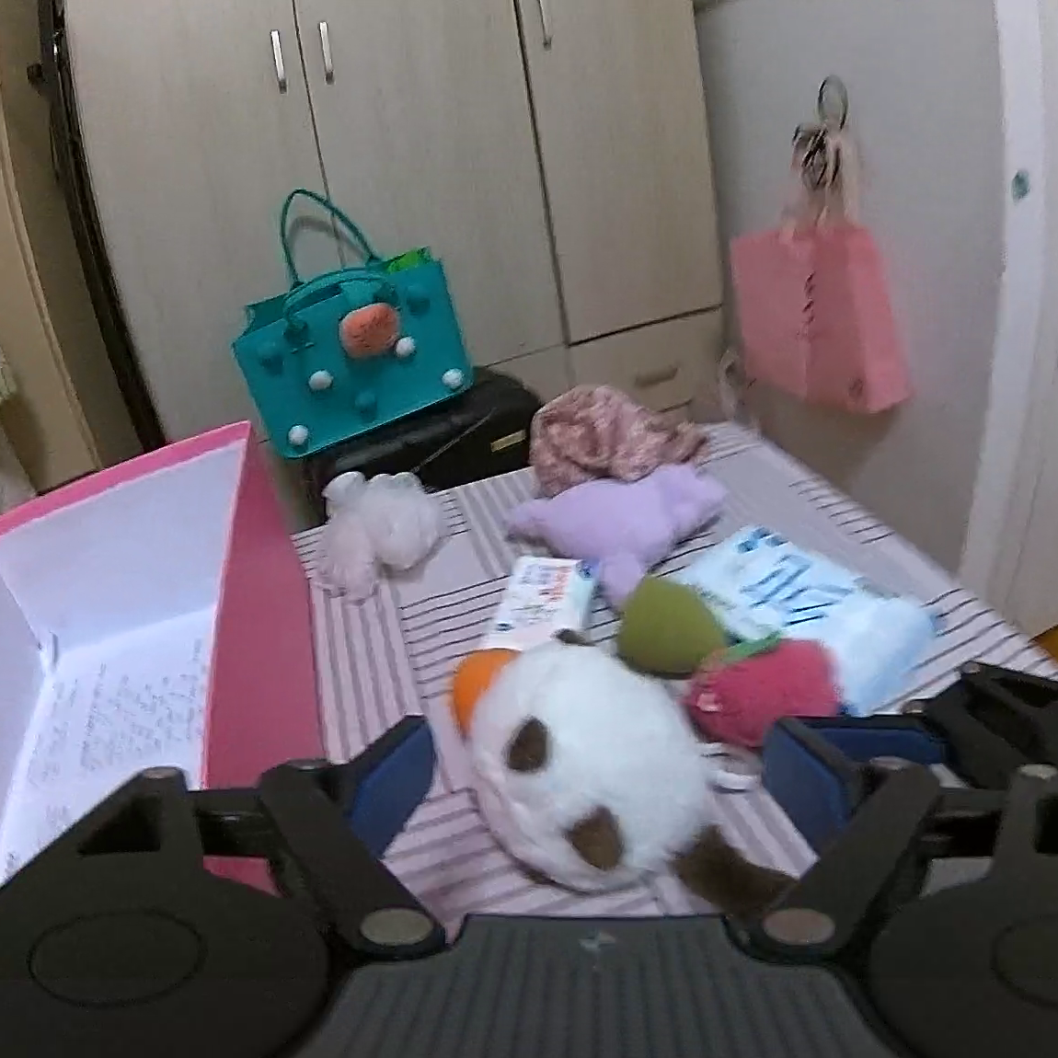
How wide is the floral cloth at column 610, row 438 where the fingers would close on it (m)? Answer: 0.053 meters
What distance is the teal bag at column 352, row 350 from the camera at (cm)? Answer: 78.8 centimeters
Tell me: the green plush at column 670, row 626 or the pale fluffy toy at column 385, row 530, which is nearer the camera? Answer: the green plush
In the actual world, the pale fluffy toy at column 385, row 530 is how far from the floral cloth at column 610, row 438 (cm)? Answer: 13.3 centimeters
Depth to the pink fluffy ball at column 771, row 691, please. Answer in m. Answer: 0.233 meters
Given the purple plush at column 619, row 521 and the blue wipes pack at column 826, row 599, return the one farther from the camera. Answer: the purple plush
